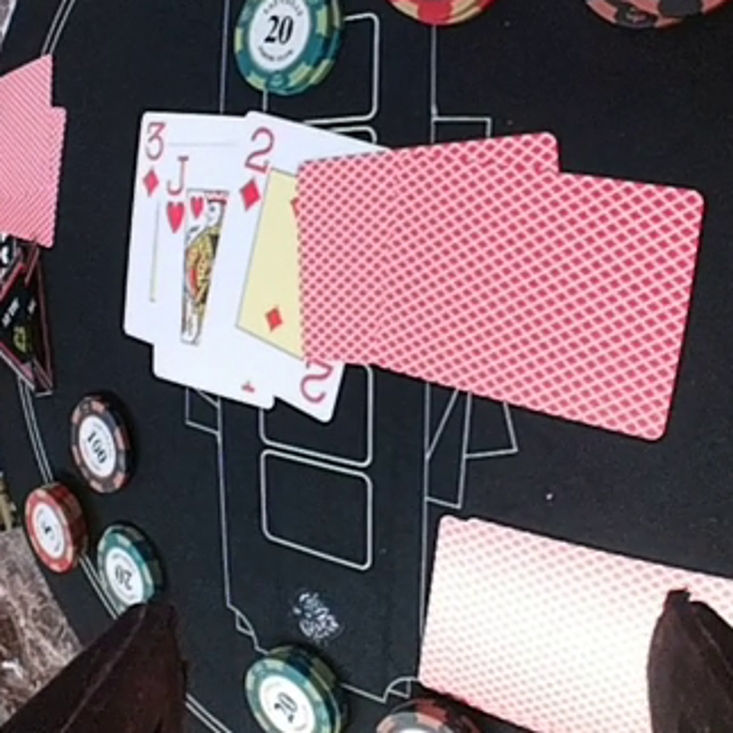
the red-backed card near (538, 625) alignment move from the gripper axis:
3 cm to the right / 10 cm down
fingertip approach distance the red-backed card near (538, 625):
8 cm
